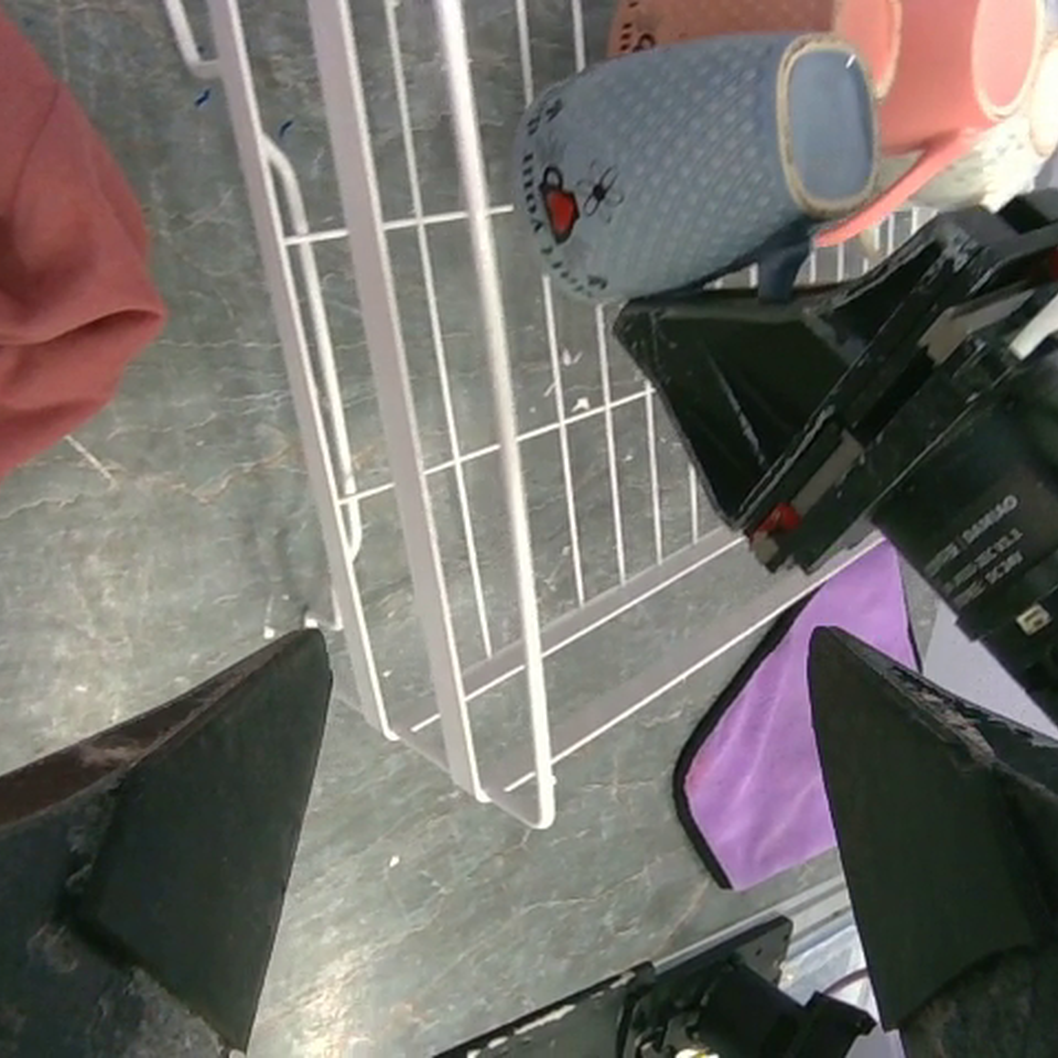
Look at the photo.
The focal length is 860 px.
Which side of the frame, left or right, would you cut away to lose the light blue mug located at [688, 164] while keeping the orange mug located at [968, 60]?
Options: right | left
left

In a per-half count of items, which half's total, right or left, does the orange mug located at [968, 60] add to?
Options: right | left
right

